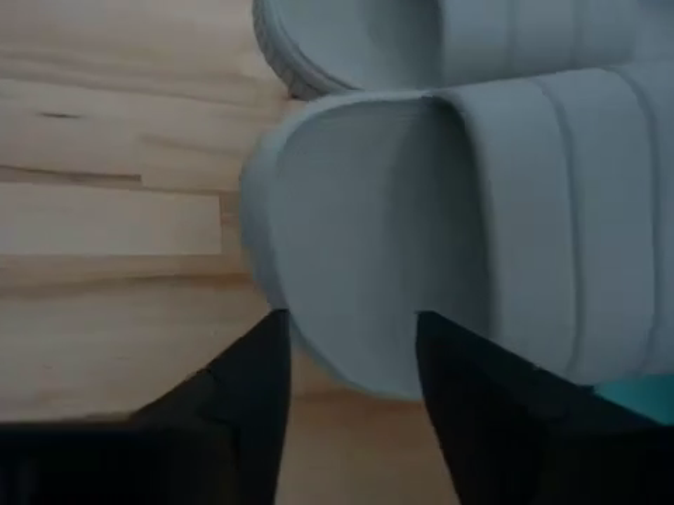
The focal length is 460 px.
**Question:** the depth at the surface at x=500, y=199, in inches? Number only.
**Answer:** 5.2

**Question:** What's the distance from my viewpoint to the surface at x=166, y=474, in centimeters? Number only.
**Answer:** 3.8

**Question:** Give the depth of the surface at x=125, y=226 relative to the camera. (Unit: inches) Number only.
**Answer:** 11.1

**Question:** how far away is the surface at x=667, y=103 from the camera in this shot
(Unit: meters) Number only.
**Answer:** 0.143

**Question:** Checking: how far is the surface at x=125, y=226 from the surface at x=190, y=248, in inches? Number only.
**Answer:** 1.7

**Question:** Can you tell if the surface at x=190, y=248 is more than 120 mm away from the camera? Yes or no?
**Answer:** yes

